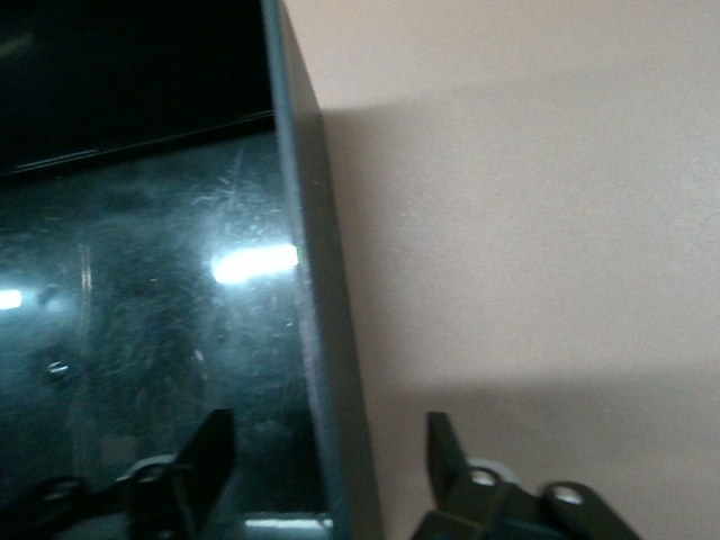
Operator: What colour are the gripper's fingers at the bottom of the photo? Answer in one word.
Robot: Black
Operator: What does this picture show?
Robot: Two dark gripper fingers reach in from the bottom, with a scratched, shiny dark surface and its raised grey edge on the left and a plain beige surface on the right.
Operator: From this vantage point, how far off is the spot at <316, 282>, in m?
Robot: 0.111 m
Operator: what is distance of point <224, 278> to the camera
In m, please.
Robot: 0.218 m
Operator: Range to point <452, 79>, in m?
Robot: 0.214 m
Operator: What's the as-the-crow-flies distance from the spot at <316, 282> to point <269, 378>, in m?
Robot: 0.114 m
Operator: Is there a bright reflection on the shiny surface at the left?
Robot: Yes, there is.
